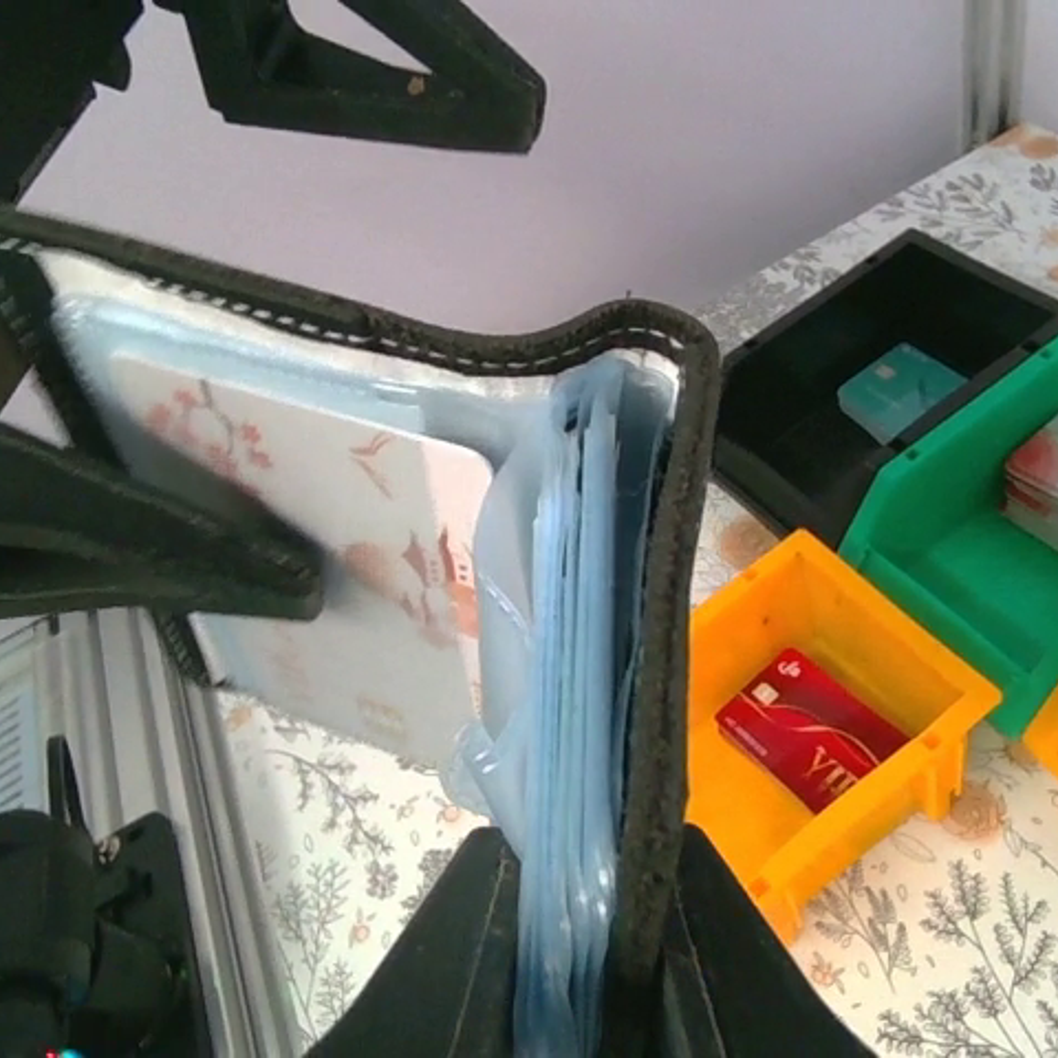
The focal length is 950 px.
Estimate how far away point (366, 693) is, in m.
0.154
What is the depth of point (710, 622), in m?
0.433
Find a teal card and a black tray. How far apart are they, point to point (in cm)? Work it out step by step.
Teal card: pixel (902, 391), depth ≈ 55.6 cm
Black tray: pixel (997, 276), depth ≈ 50.9 cm
Difference in the image plane ≈ 6.5 cm
Depth difference = 55.6 - 50.9 = 4.7 cm
Distance = √(difference in the image plane² + depth difference²) = √(6.5² + 4.7²) = 8.0 cm
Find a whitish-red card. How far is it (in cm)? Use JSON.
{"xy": [303, 519], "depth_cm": 12.6}
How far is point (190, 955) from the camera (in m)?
0.478
